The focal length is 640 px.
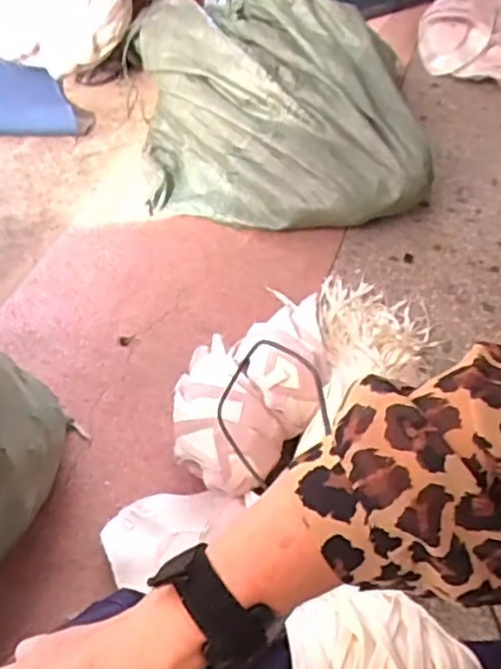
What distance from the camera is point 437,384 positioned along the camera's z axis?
31.1cm

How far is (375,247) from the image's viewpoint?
51.98 inches

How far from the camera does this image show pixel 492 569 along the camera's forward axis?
31.0cm

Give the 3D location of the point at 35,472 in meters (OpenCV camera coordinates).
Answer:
(-0.246, 0.157, 0.735)

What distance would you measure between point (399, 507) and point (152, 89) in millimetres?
1472

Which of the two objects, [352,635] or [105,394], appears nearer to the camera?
[352,635]

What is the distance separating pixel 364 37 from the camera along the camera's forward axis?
1411 millimetres

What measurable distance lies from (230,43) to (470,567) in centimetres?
125.9

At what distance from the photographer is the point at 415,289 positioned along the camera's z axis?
4.183 feet

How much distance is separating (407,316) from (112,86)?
94.8cm

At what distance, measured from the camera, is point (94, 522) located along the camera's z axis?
0.902 meters

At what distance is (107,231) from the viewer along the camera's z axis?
4.187 ft

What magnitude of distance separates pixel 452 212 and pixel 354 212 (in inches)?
13.23

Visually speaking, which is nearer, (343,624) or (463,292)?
(343,624)

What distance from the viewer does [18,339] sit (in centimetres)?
107.5

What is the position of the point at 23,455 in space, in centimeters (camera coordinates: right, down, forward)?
(-25.1, 13.4, 71.4)

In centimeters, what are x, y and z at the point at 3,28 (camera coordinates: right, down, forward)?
(-58.3, -72.2, 150.7)

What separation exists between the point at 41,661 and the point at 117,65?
1.493m

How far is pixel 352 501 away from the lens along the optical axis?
11.45 inches

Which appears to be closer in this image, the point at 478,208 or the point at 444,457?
the point at 444,457

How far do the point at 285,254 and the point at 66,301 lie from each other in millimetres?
436

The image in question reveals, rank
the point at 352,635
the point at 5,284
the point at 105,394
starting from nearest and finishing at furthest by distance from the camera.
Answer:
the point at 352,635
the point at 105,394
the point at 5,284

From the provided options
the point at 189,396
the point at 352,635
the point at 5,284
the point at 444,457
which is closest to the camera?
the point at 444,457
